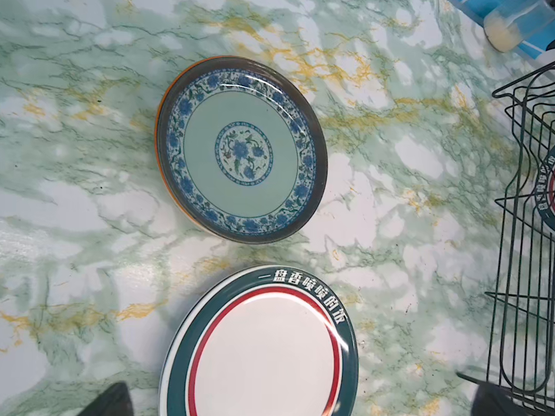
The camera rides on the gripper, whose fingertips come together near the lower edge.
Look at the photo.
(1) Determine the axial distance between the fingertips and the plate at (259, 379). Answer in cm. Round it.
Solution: 15cm
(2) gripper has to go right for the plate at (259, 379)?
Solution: no
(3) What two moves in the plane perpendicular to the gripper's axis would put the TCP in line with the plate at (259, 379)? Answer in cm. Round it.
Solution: 3cm to the left / 19cm down
